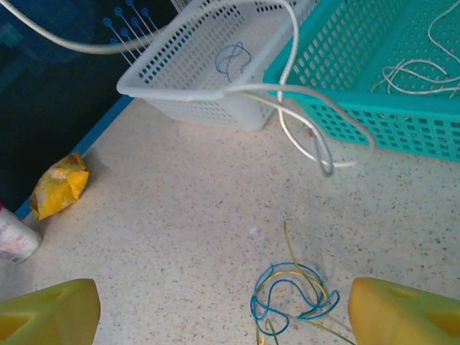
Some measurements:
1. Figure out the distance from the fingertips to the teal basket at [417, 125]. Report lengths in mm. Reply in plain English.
The distance separating the teal basket at [417, 125] from the fingertips is 234 millimeters.
